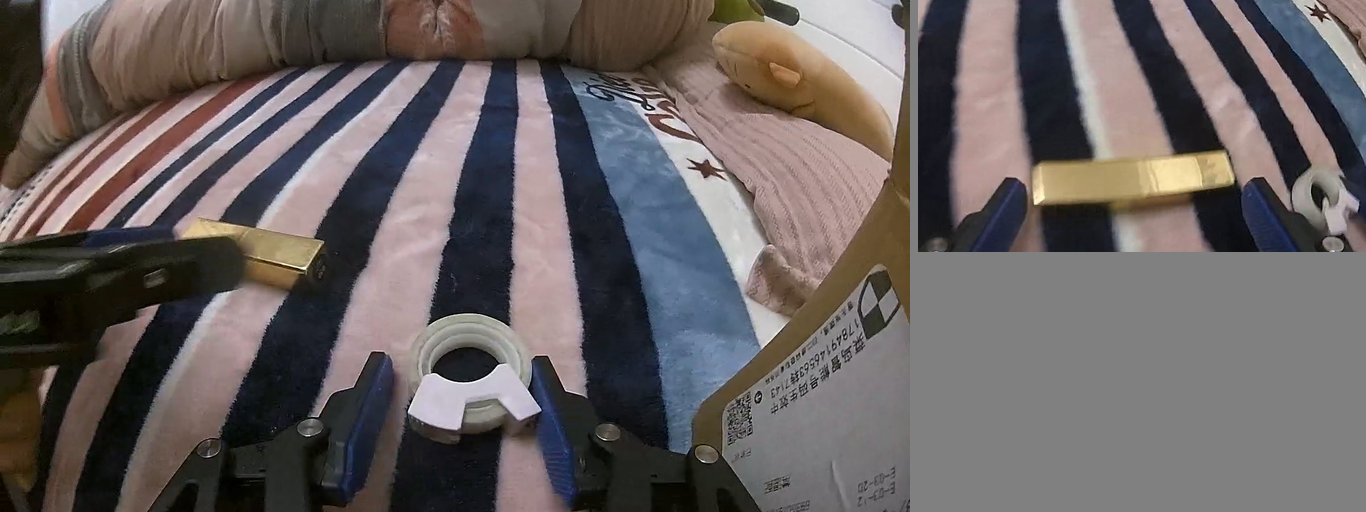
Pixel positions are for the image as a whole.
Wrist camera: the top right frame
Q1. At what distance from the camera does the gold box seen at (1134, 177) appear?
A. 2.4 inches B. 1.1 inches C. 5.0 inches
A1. C

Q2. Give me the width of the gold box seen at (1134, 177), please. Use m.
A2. 0.020 meters

